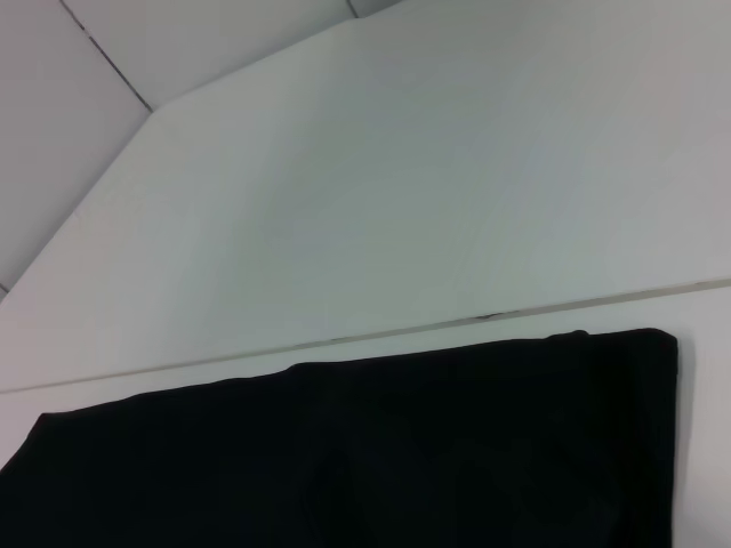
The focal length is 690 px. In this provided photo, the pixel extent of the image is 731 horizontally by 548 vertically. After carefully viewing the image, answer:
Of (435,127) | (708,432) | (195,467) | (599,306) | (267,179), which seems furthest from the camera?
(267,179)

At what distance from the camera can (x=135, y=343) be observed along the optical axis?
61.5cm

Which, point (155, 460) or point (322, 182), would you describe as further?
point (322, 182)

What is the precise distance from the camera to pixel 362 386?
0.421 metres

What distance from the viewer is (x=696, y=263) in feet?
1.185

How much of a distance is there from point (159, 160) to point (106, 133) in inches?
6.61

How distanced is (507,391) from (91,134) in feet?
2.858

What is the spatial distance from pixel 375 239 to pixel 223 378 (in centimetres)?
15.4

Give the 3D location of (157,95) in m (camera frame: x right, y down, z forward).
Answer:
(-0.340, -0.288, 1.104)

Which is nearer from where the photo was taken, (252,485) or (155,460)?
(252,485)

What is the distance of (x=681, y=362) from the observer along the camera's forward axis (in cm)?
32.6

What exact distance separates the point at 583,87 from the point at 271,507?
0.378m

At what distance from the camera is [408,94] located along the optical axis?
2.250ft

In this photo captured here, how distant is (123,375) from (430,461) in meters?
0.331

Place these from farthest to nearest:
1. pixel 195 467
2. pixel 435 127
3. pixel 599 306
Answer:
pixel 435 127, pixel 195 467, pixel 599 306

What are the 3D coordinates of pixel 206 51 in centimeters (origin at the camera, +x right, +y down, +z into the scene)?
(-24.4, -33.2, 102.7)

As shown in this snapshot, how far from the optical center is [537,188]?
1.548ft

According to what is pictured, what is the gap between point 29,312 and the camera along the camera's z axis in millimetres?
802

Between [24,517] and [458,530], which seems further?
[24,517]

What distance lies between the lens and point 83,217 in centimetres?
93.9

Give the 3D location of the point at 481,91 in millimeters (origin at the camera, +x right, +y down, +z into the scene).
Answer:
(96, -163, 610)

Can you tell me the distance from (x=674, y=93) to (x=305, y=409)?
1.058 ft

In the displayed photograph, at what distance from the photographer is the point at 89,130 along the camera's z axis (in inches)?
40.44
